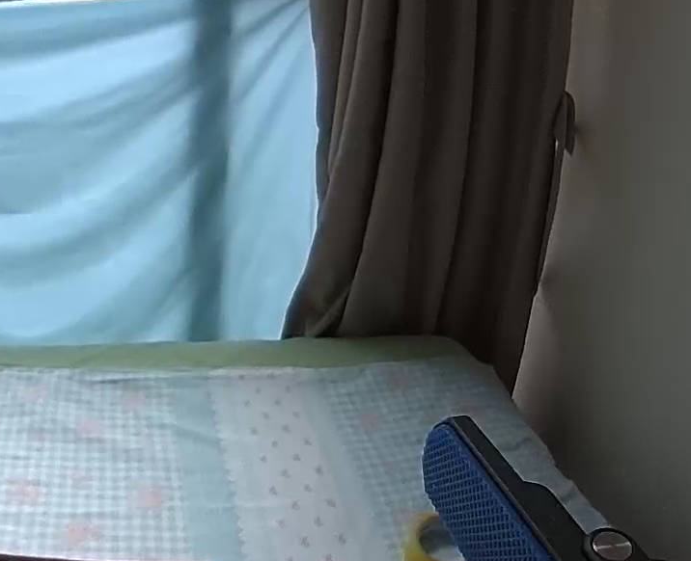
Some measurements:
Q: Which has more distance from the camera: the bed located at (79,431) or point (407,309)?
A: point (407,309)
